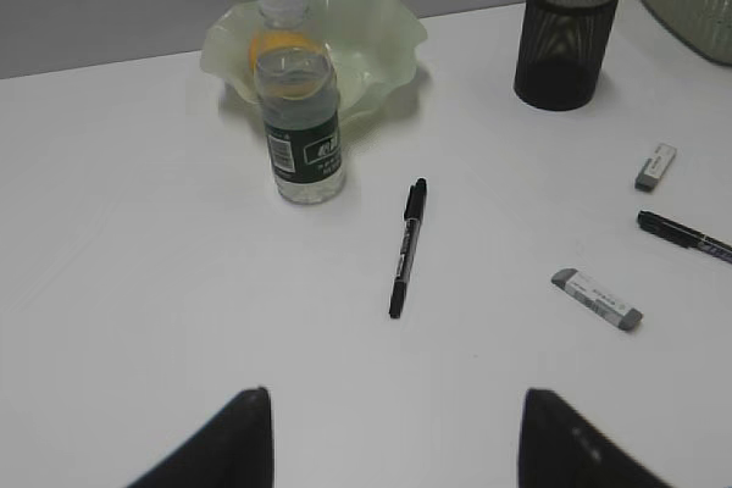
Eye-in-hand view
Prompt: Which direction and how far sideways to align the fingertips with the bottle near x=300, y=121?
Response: left 6.3 cm

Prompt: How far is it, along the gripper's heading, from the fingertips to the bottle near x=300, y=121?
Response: approximately 34.9 cm

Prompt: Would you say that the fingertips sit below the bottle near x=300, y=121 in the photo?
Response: yes

